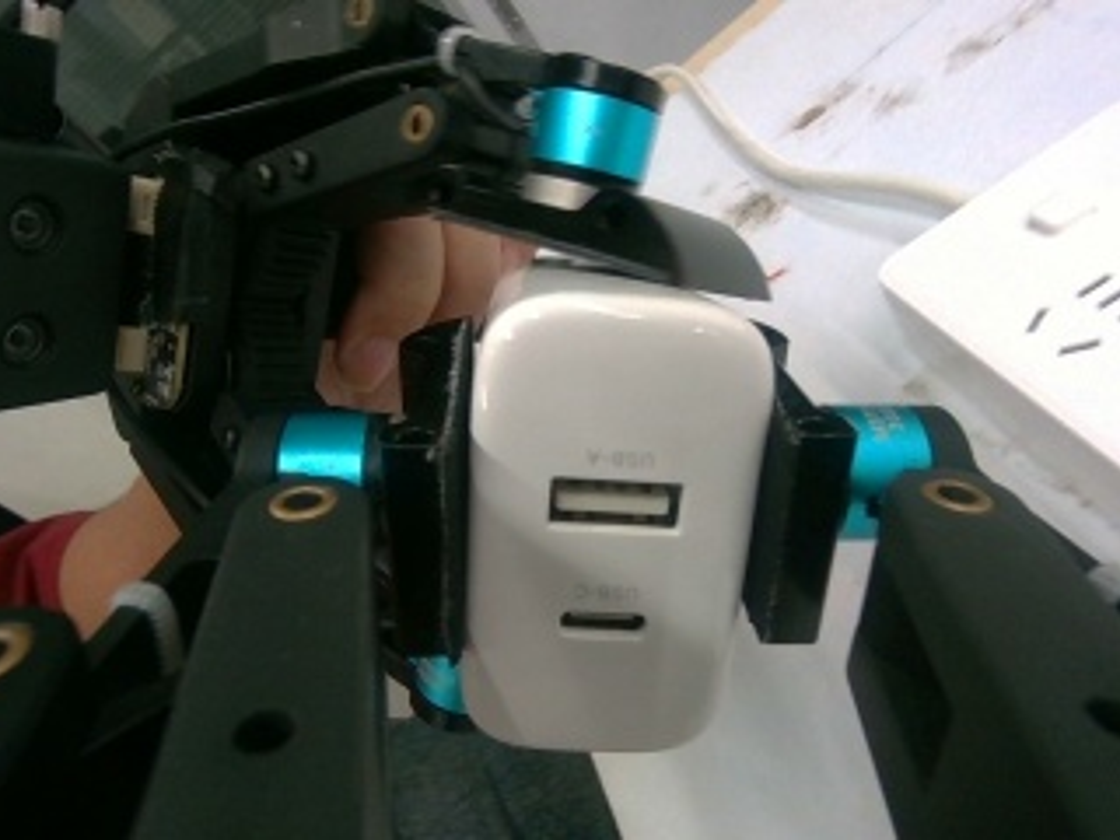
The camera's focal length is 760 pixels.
In the photo, is the white rectangular power strip at (1079, 288) right or left of the white USB charger at (624, 369)?
=> right
I need to know whether the white USB charger at (624, 369) is narrow enough for fingers that open to 1.8 cm. Is it? Yes or no?
=> no
in terms of distance from the camera, is the white rectangular power strip at (1079, 288) farther or closer than the white USB charger at (624, 369)?
=> farther
